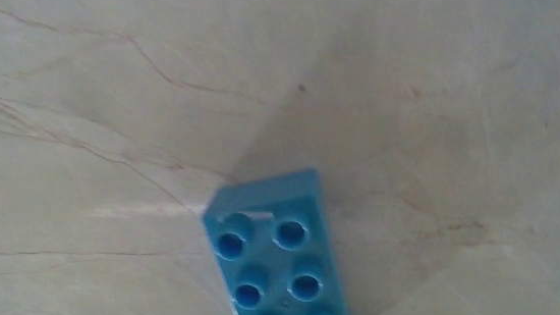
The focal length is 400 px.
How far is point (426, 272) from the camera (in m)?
0.124
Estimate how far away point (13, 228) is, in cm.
14.3
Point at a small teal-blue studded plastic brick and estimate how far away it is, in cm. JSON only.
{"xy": [267, 224], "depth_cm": 10.6}
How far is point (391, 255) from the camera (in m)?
0.124
